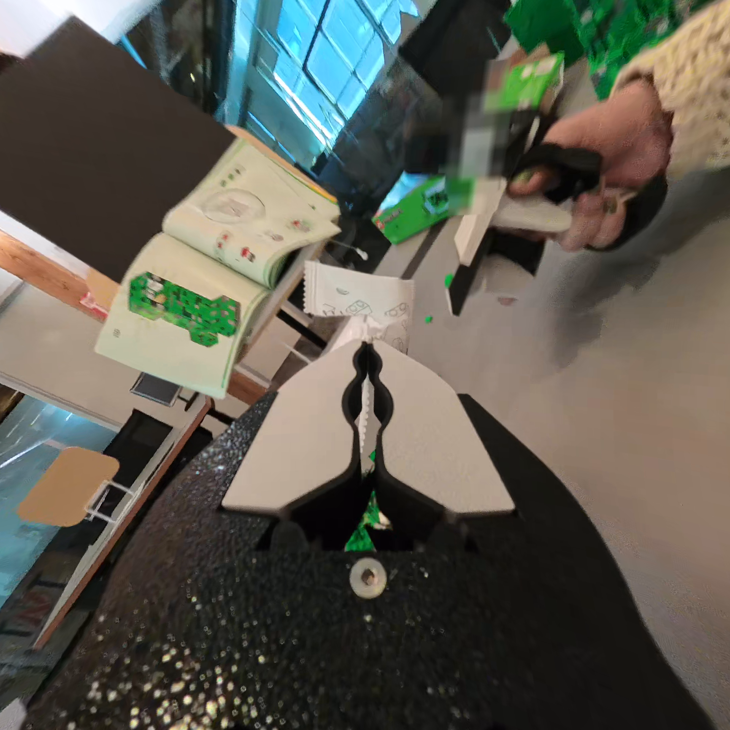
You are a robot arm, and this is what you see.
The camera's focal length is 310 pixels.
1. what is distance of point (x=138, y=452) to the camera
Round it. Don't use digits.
eight feet
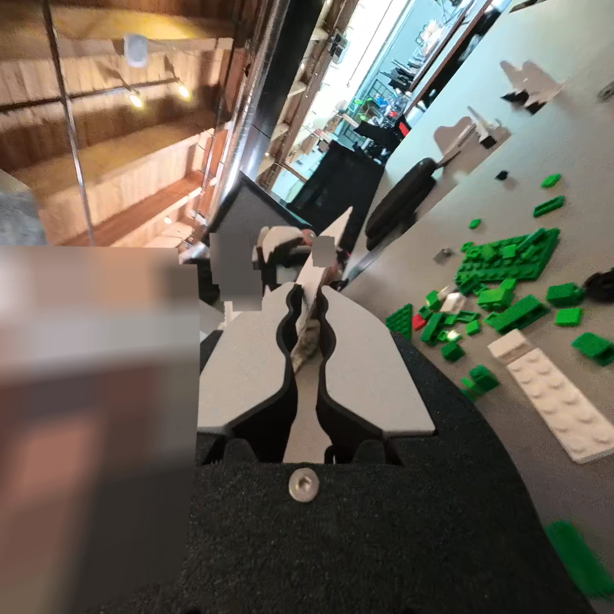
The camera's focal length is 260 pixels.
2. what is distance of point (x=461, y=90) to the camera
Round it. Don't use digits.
three feet
